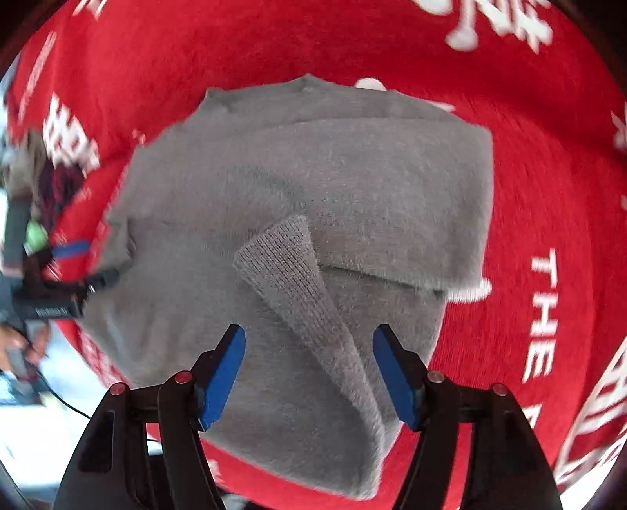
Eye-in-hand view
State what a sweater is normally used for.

A sweater is normally worn on the upper body to keep warm.

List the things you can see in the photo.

I can see a partly folded grey knit garment, a red blanket with white lettering and patterns, black gripper fingers with blue pads, another robotic gripper at the left, and part of a person's hand.

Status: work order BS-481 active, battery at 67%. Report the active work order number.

The active work order is BS-481.

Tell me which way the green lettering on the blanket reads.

The lettering on the blanket is white, not green, and it runs sideways in the photo.

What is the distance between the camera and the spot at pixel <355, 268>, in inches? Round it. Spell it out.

Six inches.

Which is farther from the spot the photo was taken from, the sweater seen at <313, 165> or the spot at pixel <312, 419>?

The sweater seen at <313, 165>.

